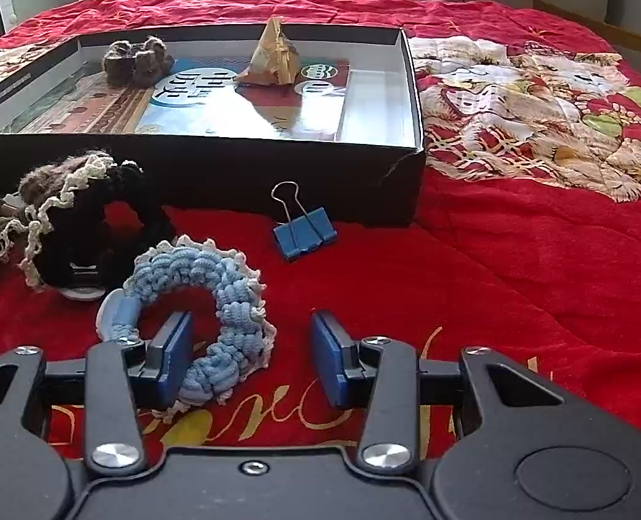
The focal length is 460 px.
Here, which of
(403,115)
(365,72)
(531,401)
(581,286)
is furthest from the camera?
(365,72)

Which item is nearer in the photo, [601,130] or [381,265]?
[381,265]

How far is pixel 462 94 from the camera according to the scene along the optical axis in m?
0.341

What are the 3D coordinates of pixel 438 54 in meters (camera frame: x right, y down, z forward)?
(0.121, -0.197, 0.410)

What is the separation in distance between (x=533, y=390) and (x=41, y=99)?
1.356ft

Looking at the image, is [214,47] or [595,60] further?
[595,60]

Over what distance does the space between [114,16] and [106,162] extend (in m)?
0.542

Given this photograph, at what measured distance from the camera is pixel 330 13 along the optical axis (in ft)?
1.687

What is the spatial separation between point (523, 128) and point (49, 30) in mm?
676

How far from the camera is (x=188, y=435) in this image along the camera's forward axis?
14.0cm

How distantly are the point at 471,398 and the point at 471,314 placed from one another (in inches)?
4.32

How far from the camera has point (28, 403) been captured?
0.063 metres

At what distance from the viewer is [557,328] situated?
0.175 meters

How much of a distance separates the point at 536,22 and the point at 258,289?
61.2cm

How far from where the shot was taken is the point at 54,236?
0.513 ft

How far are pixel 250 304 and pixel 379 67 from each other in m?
0.291

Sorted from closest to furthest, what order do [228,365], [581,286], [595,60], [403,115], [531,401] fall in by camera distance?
[531,401] < [228,365] < [581,286] < [403,115] < [595,60]

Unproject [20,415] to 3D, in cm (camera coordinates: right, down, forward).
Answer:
(-4.5, 2.6, 5.8)

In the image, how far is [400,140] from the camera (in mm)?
269

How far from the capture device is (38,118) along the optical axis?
1.009ft

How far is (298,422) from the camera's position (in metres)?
0.146

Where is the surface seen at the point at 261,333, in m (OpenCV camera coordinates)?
(-0.019, 0.024, 0.148)

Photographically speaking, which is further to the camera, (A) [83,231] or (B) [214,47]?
(B) [214,47]
